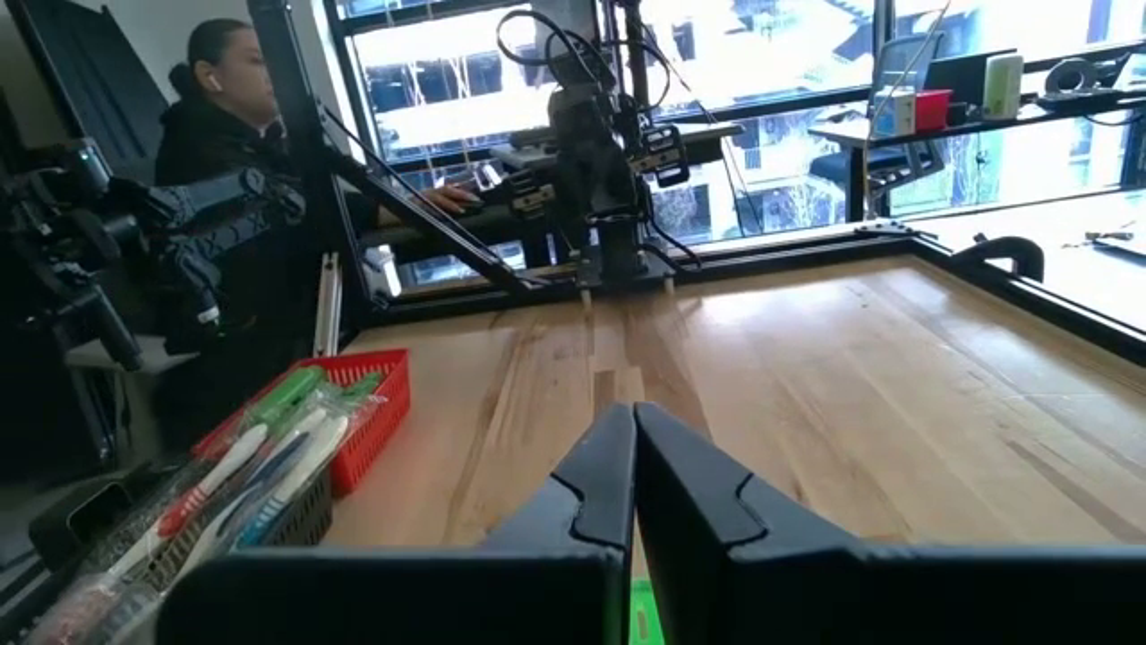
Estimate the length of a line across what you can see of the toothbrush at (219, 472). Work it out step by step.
Physical size ~ 8.7 cm
Edges: (159, 533), (266, 427)
Size in pixels = sqrt((266 - 159)**2 + (533 - 427)**2) = 151 px
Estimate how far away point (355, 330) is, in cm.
76.7
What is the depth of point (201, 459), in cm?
38.2
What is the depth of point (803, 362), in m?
0.512
